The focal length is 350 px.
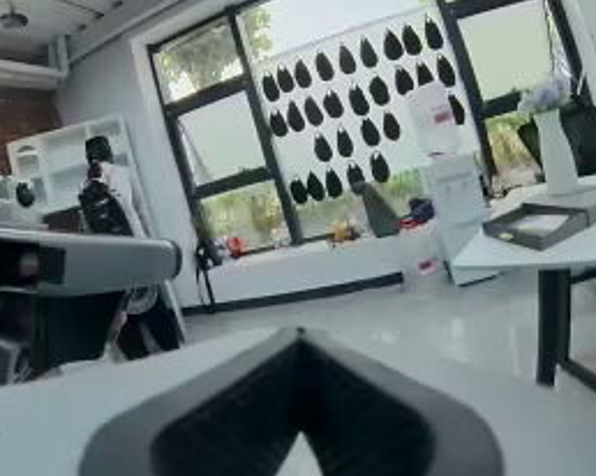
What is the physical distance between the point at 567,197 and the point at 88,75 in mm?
3785

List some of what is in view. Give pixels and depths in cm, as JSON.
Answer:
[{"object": "container", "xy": [560, 220], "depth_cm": 75.0}]

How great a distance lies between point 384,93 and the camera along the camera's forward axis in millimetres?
2575

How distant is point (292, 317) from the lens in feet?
8.90

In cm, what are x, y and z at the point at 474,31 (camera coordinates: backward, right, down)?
(-225.1, 142.1, -159.5)

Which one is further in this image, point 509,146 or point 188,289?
point 188,289

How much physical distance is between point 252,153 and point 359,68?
1.20 metres

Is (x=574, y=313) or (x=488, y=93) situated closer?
(x=574, y=313)

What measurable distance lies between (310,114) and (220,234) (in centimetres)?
142.2

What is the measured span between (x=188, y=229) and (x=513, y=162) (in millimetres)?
2855

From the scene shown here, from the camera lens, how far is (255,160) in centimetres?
305.2

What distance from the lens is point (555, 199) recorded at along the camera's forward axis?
2.751 feet

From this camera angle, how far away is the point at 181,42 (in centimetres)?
288.2

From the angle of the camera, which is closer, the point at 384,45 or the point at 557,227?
the point at 557,227

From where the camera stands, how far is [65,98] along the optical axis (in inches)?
119.55

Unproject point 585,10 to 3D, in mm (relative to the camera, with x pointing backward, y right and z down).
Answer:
(-1643, 2025, -1482)

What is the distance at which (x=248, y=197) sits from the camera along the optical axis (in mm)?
3160

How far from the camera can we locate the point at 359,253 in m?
2.66
